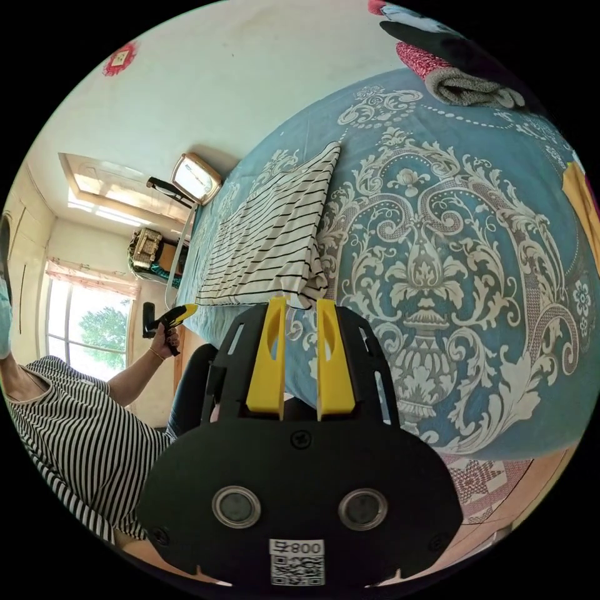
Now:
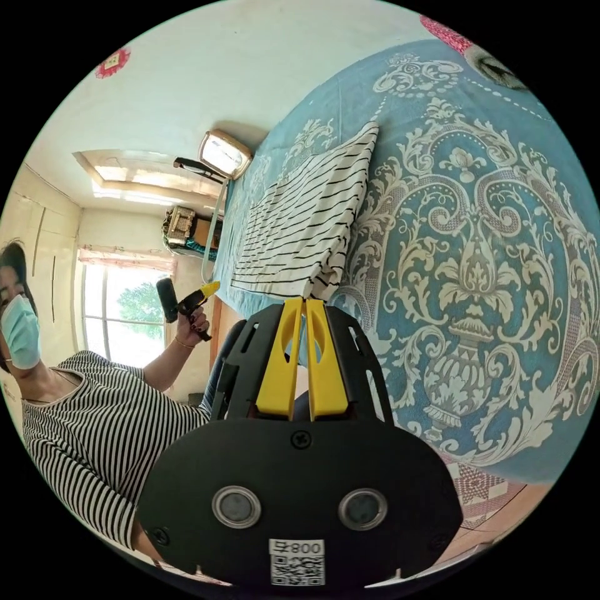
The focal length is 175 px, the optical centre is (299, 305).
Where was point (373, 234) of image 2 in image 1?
[328, 249]
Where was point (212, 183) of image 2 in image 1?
[181, 207]
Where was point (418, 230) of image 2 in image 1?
[368, 242]
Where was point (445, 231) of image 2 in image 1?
[392, 239]
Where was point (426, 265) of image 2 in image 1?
[376, 270]
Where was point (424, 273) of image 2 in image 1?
[375, 277]
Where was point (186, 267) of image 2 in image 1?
[149, 292]
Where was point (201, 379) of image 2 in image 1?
[161, 412]
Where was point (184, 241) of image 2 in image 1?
[148, 265]
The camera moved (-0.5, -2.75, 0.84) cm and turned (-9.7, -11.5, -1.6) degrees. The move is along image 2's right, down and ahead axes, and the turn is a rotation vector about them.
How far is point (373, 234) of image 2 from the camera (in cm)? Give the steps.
Match in image 1: (328, 249)
Lens distortion: too large to triangulate
Depth by eye ~ 22.6 cm
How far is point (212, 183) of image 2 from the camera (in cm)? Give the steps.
Match in image 1: (181, 207)
Lens distortion: too large to triangulate
Depth by eye ~ 150.5 cm
